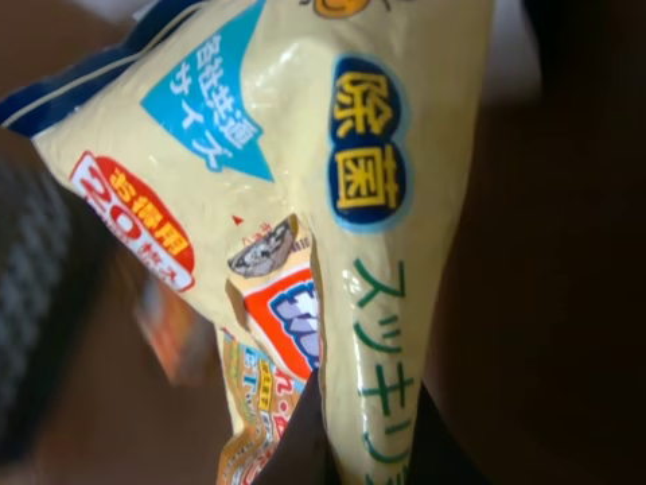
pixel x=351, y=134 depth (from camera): 2.6 in.
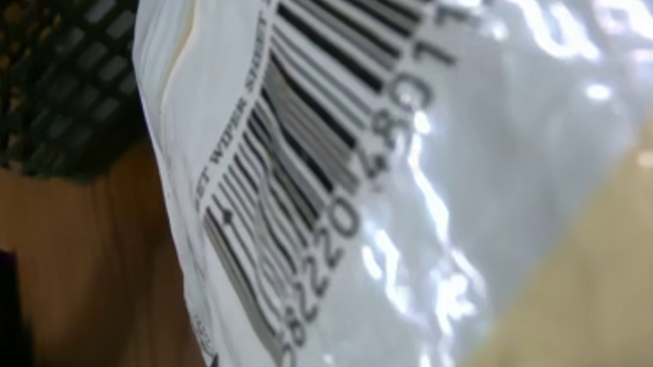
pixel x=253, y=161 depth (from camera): 2.9 in.
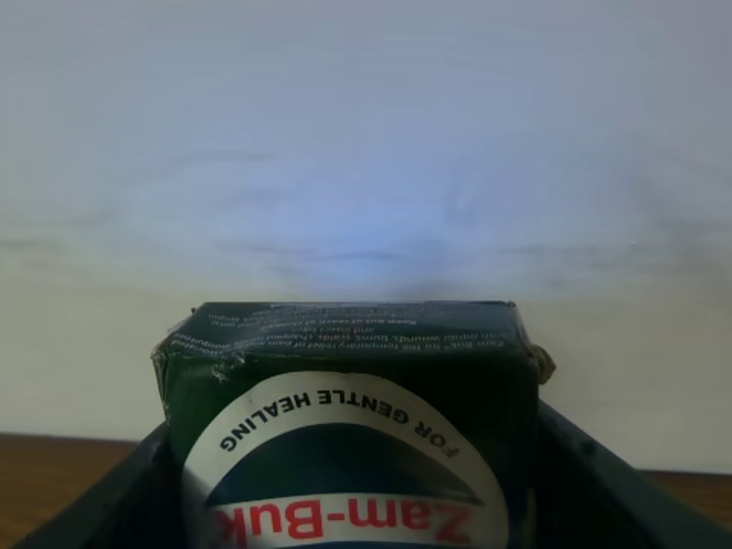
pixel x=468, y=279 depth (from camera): 8.1 in.
